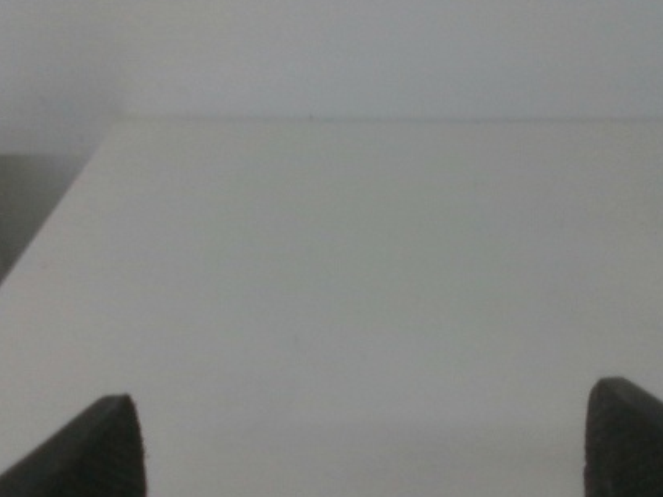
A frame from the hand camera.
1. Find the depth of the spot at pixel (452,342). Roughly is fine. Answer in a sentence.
The spot at pixel (452,342) appears at a camera distance of 37 centimetres.
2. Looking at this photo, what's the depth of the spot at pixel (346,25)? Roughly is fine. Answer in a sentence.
The z-distance from the camera to the spot at pixel (346,25) is 60 centimetres.
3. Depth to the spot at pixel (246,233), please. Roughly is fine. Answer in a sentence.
The z-distance from the camera to the spot at pixel (246,233) is 47 centimetres.
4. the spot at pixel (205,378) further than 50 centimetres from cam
no
